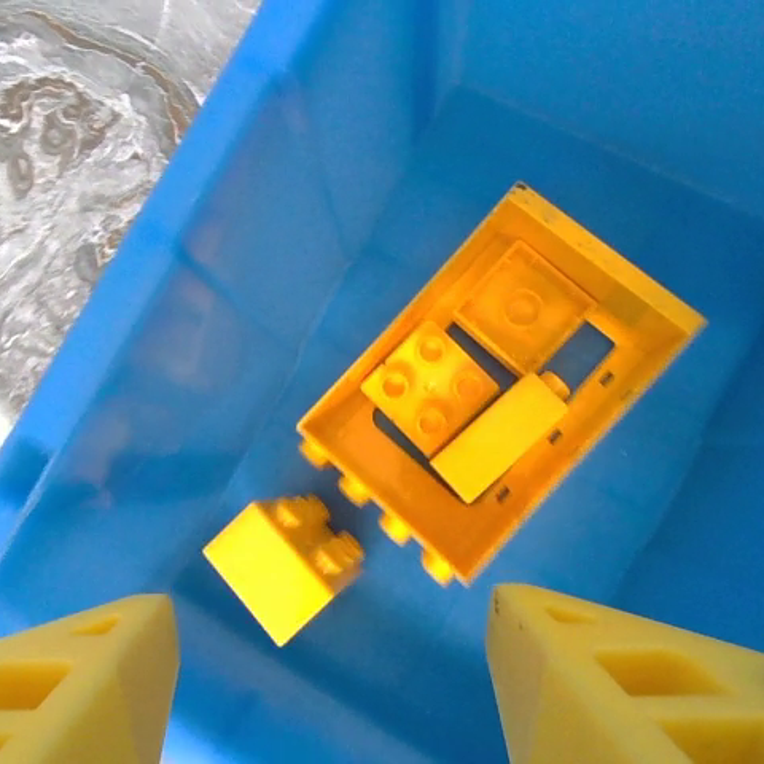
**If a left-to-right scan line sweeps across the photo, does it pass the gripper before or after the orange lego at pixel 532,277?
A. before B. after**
A. before

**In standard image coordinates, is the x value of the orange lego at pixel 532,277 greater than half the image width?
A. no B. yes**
B. yes

